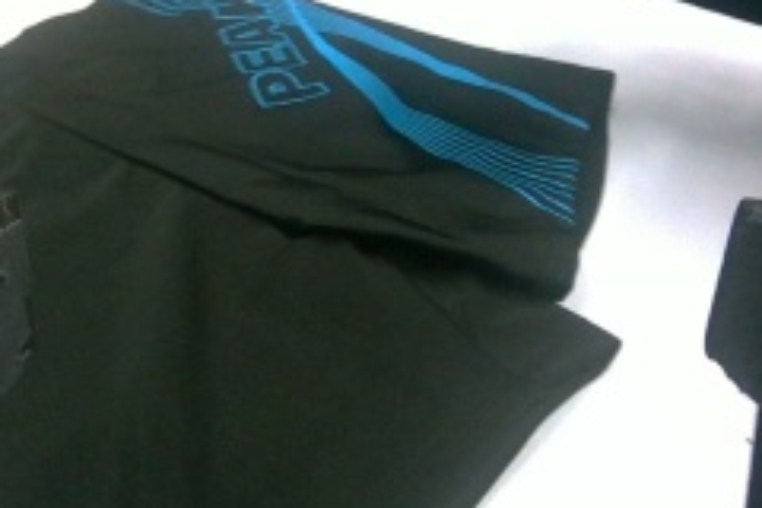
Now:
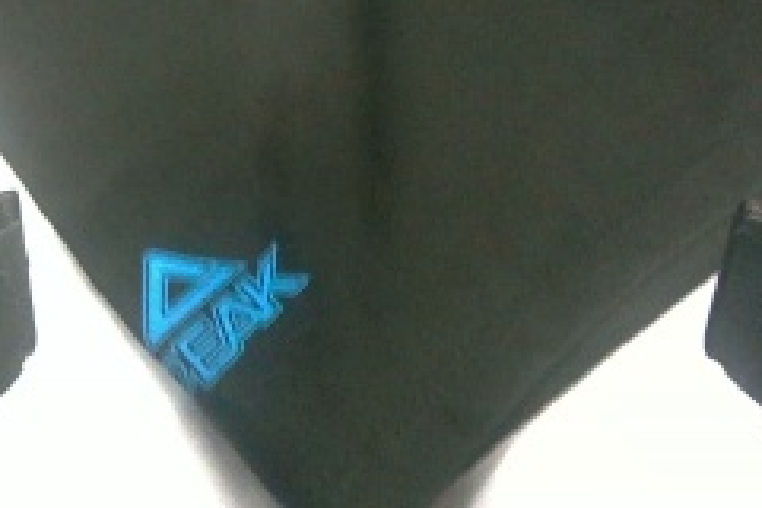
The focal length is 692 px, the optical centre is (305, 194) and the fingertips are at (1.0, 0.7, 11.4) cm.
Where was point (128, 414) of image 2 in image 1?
out of view
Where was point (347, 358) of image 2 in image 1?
out of view
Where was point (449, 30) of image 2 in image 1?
[248, 387]
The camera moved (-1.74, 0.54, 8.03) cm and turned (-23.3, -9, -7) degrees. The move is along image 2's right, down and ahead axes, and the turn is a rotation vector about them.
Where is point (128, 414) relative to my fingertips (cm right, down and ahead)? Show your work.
Match in image 1: out of view, so can't triangulate
Depth by eye ≈ 12.4 cm
Right of the camera = (x - centre x) · depth / focal length = (128 - 305) · 12.4 / 692 = -3.2 cm
Down from the camera = (y - centre y) · depth / focal length = (414 - 194) · 12.4 / 692 = 3.9 cm
From the fingertips = (right, down, depth) - fingertips = (-3.2, 3.9, 12.4) - (1.0, 0.7, 11.4) = (-4.2, 3.2, 1.0) cm
Would the fingertips close on that exact spot? no
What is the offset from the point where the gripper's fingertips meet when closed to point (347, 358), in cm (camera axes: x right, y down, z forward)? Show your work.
Match in image 1: out of view, so can't triangulate
Depth by eye ≈ 12.6 cm
Right of the camera = (x - centre x) · depth / focal length = (347 - 305) · 12.6 / 692 = 0.8 cm
Down from the camera = (y - centre y) · depth / focal length = (358 - 194) · 12.6 / 692 = 3.0 cm
From the fingertips = (right, down, depth) - fingertips = (0.8, 3.0, 12.6) - (1.0, 0.7, 11.4) = (-0.2, 2.3, 1.2) cm
Would the fingertips close on that exact spot? no
